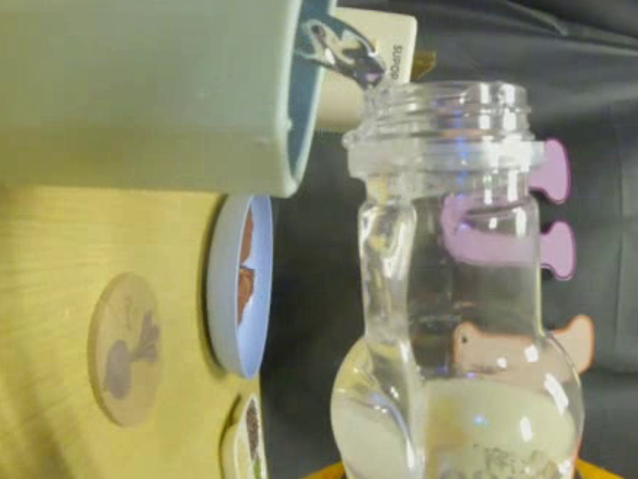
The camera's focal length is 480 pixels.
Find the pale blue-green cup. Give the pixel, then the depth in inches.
<111, 66>, 3.0 in

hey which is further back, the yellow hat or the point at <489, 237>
Not in this picture.

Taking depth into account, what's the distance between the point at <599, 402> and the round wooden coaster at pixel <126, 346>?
Roughly 38.5 in.

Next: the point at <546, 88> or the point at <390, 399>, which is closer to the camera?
The point at <390, 399>.

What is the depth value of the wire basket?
Wire basket not visible.

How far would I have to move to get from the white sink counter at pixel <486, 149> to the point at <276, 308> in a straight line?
Can't see any white sink counter.

